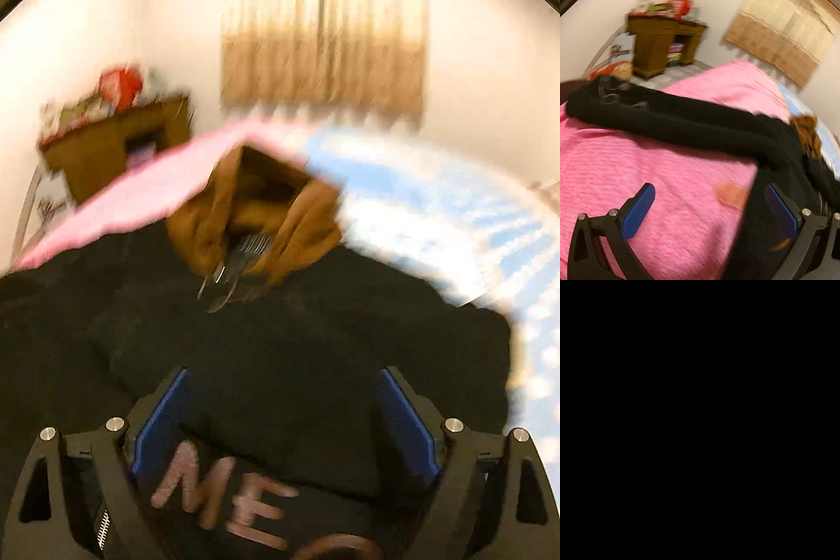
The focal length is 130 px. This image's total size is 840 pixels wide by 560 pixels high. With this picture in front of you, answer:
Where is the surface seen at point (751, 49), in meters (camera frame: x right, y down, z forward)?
(0.716, -1.339, 1.496)

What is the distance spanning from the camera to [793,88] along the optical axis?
1550mm

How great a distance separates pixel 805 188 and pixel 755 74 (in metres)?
0.792

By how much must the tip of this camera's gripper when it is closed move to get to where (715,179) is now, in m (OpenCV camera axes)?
(0.011, 0.011, 0.041)

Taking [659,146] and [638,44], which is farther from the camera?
[638,44]

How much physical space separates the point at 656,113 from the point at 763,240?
8.80 inches

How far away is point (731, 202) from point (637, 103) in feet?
0.641

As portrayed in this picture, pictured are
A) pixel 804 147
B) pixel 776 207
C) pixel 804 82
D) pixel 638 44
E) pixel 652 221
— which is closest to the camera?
pixel 776 207

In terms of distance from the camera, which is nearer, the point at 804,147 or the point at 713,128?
the point at 713,128

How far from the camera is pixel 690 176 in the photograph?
0.161 metres

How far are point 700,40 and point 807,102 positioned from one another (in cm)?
199.9

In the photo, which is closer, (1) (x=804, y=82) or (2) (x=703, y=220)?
(2) (x=703, y=220)

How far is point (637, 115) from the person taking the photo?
16.3 cm

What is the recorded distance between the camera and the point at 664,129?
172mm

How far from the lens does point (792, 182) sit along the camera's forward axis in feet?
0.566

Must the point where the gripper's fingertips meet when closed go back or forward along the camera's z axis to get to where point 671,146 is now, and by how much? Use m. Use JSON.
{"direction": "forward", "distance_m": 0.052}

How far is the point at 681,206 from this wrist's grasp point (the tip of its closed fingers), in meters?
0.045

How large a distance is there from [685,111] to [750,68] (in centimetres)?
90.7

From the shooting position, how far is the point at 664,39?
1.038 meters

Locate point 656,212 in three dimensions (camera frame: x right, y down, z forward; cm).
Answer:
(-4.8, 7.6, 12.0)

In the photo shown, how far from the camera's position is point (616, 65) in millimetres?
997

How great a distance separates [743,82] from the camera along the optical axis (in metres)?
0.500

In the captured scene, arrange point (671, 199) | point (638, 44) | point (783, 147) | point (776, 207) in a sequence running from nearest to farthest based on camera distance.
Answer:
point (776, 207) < point (671, 199) < point (783, 147) < point (638, 44)

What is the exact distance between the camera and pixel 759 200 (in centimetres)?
16.0

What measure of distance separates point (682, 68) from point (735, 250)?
6.885ft

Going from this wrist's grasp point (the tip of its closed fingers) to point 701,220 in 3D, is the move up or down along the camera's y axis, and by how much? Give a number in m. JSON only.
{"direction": "down", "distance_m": 0.050}

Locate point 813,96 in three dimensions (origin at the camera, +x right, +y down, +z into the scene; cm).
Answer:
(177.0, -71.7, 141.1)
